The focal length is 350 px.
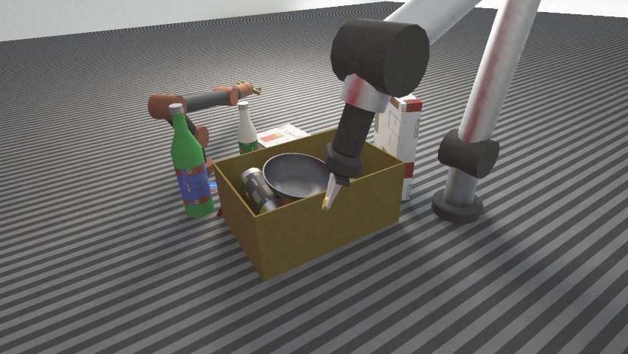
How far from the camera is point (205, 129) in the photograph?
3.553 ft

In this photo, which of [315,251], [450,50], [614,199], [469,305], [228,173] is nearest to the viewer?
[469,305]

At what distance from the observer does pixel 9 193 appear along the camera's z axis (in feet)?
3.505

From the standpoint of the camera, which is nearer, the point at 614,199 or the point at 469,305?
the point at 469,305

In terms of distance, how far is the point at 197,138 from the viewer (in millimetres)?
1046

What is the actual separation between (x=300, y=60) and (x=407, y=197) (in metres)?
1.785

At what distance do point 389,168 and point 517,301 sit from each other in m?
0.358

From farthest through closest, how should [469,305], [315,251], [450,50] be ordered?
[450,50] > [315,251] > [469,305]

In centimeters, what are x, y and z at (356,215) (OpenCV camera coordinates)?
(9.6, 8.7, 80.4)

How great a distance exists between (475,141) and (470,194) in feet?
0.474

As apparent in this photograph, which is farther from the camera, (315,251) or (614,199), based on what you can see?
(614,199)

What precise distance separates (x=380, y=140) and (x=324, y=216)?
369 millimetres

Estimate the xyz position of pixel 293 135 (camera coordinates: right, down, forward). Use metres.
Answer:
(-0.074, -0.147, 1.249)

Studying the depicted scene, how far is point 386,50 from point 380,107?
87 mm

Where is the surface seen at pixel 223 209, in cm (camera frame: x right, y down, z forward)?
(-23.5, 8.5, 89.7)

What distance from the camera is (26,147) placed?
1.362m

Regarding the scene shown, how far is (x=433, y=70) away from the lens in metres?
2.145

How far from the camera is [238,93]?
1.362 metres

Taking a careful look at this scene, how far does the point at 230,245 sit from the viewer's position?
83.7 cm

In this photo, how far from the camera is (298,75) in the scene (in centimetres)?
215.7

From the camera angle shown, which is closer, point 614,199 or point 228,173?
point 228,173

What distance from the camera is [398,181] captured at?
83.2 cm

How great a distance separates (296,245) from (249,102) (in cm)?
115.5
